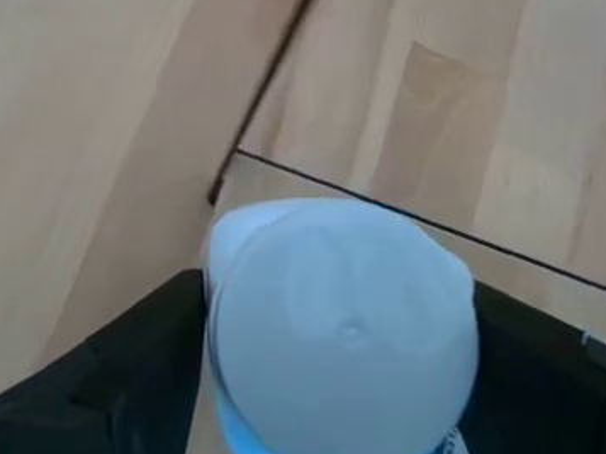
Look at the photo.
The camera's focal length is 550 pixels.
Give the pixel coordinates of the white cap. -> 342,330
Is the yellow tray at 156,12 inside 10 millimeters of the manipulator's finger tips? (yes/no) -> not found
